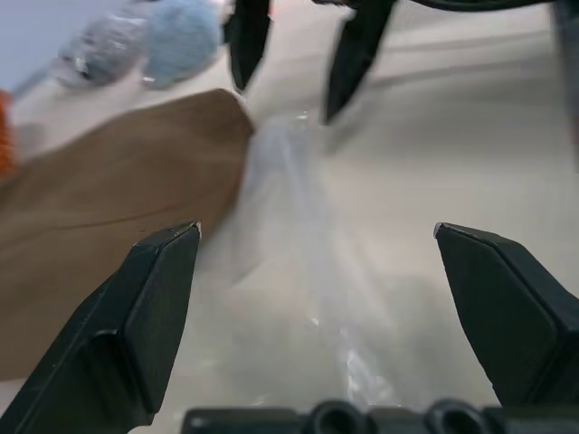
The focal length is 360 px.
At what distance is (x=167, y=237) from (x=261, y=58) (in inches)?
7.22

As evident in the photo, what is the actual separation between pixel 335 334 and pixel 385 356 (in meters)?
0.021

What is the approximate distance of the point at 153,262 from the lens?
0.071 m

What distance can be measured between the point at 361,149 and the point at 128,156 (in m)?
0.147

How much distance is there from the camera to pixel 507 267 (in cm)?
7.1

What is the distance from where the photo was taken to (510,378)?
7.0 centimetres

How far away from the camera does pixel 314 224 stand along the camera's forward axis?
0.593 feet

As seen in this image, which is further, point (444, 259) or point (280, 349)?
point (280, 349)

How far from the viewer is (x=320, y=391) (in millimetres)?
128

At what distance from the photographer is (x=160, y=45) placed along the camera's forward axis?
14.10 inches

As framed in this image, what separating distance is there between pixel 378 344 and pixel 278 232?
0.251 feet

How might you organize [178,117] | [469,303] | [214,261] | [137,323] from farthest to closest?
1. [178,117]
2. [214,261]
3. [469,303]
4. [137,323]

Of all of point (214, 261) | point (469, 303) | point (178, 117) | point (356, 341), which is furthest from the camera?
point (178, 117)

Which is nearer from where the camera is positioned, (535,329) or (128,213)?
(535,329)

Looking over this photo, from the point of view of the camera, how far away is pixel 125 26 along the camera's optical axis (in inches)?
19.13

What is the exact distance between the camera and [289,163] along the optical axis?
0.218 meters

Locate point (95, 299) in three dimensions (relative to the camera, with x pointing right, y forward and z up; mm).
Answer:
(-34, 63, -15)

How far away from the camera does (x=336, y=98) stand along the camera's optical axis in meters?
0.185

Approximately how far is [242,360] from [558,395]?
11.1cm

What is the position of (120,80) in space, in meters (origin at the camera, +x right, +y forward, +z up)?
(-0.215, 0.461, 0.178)

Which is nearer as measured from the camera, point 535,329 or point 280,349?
point 535,329

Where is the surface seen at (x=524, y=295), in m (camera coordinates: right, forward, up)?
(0.045, 0.066, -0.015)

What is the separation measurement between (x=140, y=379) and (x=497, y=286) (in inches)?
2.87
